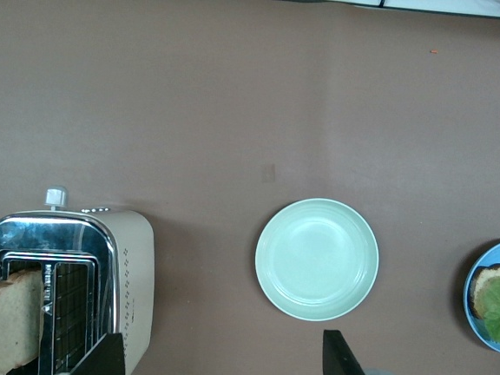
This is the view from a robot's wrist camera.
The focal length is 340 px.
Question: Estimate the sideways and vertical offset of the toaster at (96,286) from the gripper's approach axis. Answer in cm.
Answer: left by 15.8, down by 4.0

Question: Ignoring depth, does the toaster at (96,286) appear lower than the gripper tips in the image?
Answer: no

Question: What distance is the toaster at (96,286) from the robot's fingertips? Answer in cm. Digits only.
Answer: 26.4

